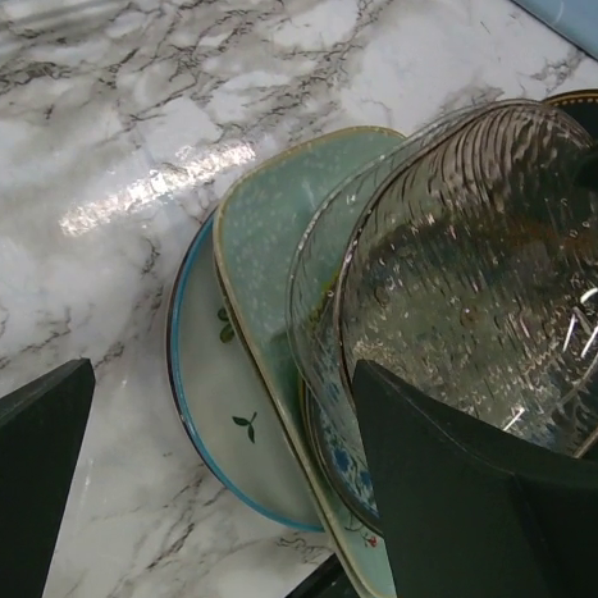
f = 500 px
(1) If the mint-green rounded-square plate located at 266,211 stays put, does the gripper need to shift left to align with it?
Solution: No
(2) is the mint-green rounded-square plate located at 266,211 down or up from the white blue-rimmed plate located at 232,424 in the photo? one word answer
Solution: up
